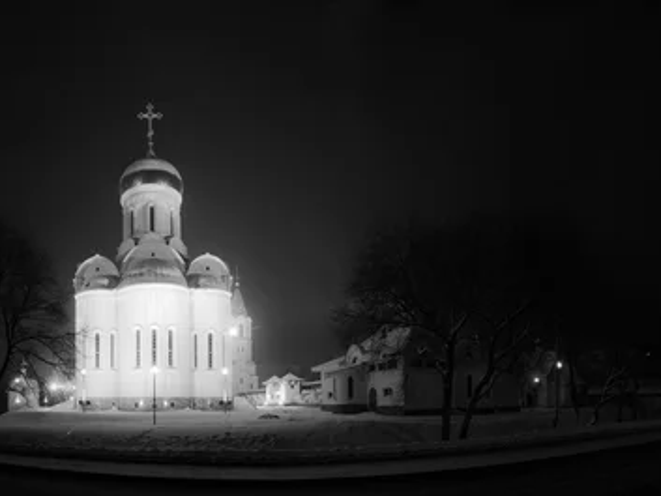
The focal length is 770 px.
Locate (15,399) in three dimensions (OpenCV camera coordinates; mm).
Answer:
(-31079, 15036, 73843)

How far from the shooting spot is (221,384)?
66.6 meters

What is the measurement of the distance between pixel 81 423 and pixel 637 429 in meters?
31.1

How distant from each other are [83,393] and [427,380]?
3032 centimetres

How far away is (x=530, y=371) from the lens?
214 feet

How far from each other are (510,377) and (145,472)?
47446mm

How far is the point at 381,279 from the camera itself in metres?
32.0

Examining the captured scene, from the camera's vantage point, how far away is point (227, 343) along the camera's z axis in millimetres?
68823

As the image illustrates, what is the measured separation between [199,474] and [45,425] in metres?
33.9

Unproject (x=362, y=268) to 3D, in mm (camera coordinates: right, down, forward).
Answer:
(1324, 873, 32747)

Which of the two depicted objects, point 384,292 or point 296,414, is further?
point 296,414

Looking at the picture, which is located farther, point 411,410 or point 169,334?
point 169,334

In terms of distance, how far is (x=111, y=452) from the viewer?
1843 centimetres

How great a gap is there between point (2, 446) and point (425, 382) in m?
37.7

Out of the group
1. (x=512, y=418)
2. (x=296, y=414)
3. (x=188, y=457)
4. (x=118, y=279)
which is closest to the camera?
(x=188, y=457)

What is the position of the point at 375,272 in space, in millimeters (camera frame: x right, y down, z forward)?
(1855, 1020, 32449)

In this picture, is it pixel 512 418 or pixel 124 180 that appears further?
pixel 124 180

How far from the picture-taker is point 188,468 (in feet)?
50.9

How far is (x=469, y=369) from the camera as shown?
188 ft

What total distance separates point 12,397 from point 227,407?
23.8 meters

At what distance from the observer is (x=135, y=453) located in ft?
58.1

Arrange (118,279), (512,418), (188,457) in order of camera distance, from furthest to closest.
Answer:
(118,279) > (512,418) > (188,457)

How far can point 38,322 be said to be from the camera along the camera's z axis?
33.3 metres
